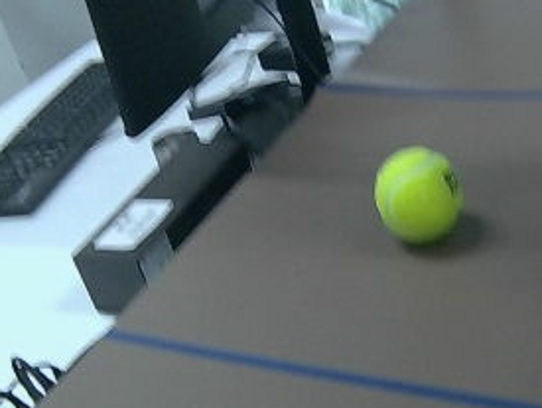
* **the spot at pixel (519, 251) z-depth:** 67.9 cm.
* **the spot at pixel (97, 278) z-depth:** 97.5 cm.
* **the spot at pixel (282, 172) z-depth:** 85.6 cm.
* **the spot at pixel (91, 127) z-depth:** 140.5 cm.
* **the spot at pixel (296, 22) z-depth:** 102.8 cm.
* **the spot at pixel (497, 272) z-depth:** 66.4 cm.
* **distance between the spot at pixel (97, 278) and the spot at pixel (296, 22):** 35.3 cm.
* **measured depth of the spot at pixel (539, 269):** 65.5 cm.
